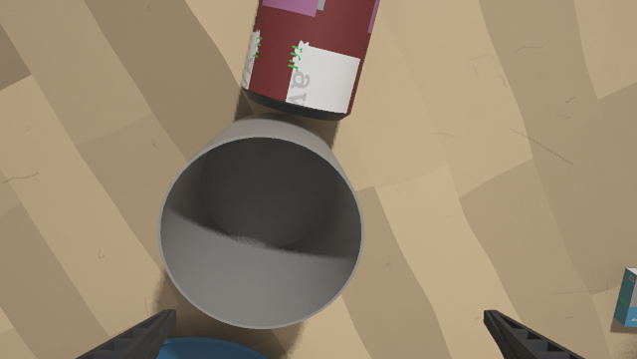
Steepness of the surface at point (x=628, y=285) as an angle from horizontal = 89°
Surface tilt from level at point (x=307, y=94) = 6°
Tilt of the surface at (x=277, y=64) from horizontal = 28°
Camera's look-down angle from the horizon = 75°
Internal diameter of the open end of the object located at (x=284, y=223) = 8 centimeters
